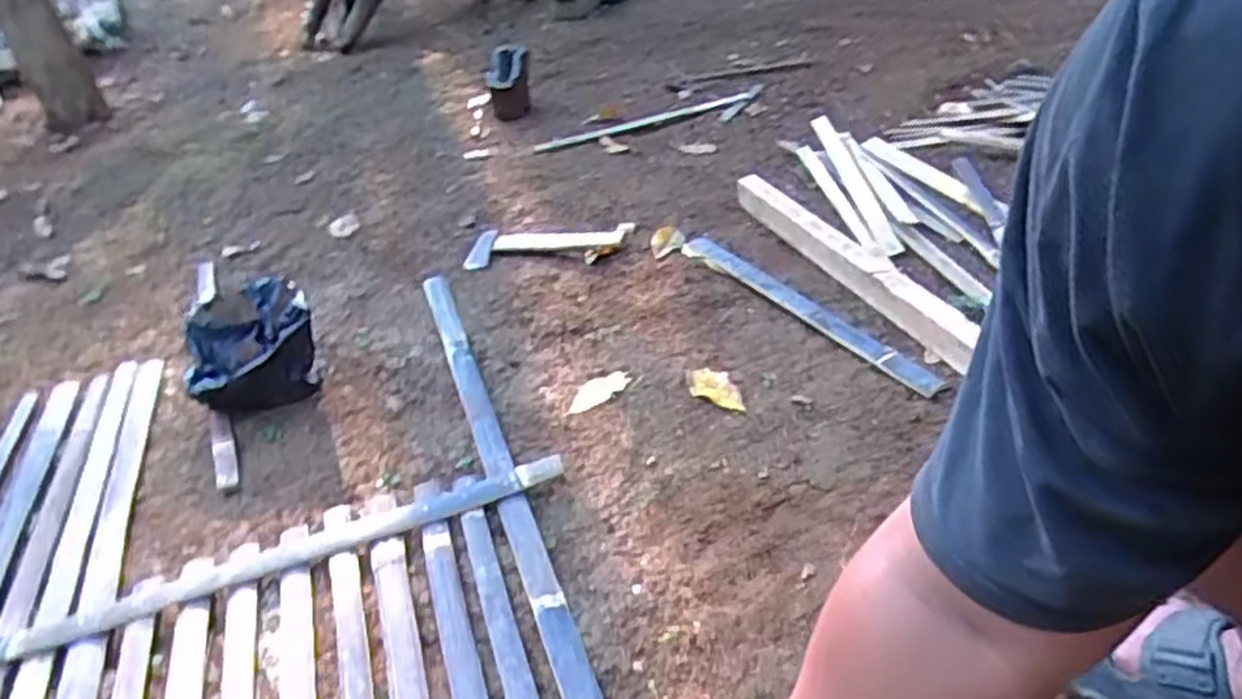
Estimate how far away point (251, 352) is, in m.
1.022
